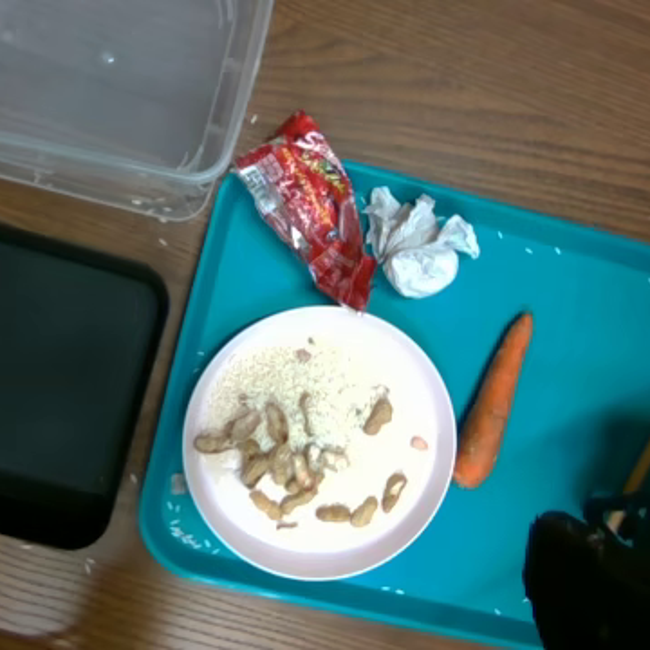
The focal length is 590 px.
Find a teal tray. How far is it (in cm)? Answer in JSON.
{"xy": [627, 300], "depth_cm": 43.1}
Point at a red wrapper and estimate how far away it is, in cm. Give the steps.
Position in the image: (293, 177)
Opposite edges: (271, 142), (369, 295)
Apparent size = √((369 - 271)² + (295 - 142)²) = 182 px
Actual size ≈ 11.9 cm
Distance = focal length × actual size / apparent size = 590 × 11.9 / 182 = 38.6 cm
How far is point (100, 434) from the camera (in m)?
0.404
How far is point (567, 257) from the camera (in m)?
0.427
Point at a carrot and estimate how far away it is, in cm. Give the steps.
Position in the image: (482, 434)
Opposite edges: (465, 487), (522, 314)
Apparent size = √((522 - 465)² + (487 - 314)²) = 182 px
Actual size ≈ 12.8 cm
Distance = focal length × actual size / apparent size = 590 × 12.8 / 182 = 41.5 cm
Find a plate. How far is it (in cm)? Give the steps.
Position in the image: (352, 551)
Opposite edges: (319, 307), (319, 580)
Apparent size = 580 - 307 = 273 px
Actual size ≈ 18.6 cm
Distance = focal length × actual size / apparent size = 590 × 18.6 / 273 = 40.2 cm
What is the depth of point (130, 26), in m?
0.400
